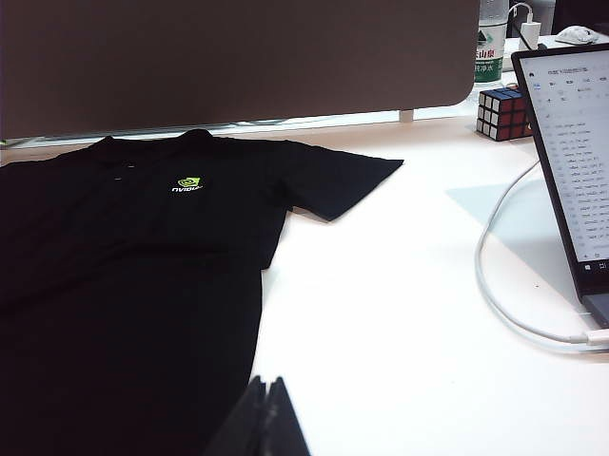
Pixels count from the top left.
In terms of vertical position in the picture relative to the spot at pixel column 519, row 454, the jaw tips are further up.
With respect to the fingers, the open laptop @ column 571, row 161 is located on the right.
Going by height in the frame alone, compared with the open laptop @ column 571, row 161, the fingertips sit lower.
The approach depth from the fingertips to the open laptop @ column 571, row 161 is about 10 inches.
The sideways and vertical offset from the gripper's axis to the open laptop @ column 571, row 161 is 8 inches to the right and 2 inches down.
